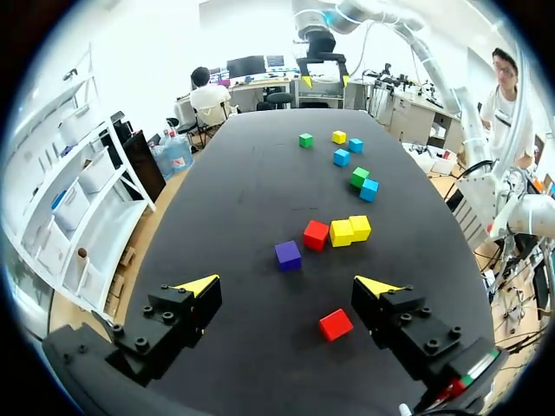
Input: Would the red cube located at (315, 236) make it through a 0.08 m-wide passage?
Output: yes
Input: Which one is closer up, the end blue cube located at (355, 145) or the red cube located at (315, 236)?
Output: the red cube
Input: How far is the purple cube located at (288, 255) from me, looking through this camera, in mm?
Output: 245 mm
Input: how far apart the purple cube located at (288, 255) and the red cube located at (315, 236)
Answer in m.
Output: 0.050 m
